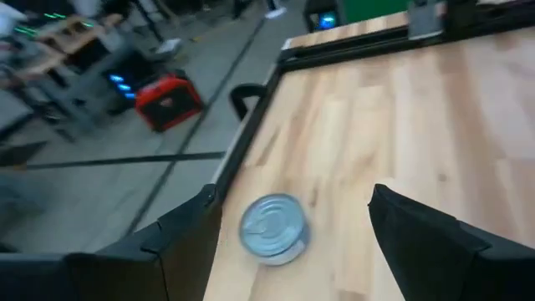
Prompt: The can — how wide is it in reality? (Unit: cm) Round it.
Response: Probably around 9 centimetres.

